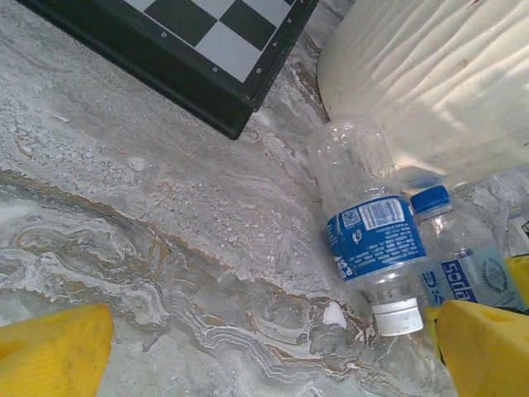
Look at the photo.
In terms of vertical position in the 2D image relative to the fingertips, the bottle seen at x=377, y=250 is further up.
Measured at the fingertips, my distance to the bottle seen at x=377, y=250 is 0.143m.
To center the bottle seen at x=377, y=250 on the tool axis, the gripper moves 0.070m right and 0.053m down.
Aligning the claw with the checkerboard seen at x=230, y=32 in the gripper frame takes 0.033m left and 0.080m up.
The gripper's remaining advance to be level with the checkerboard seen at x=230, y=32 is 0.208m.
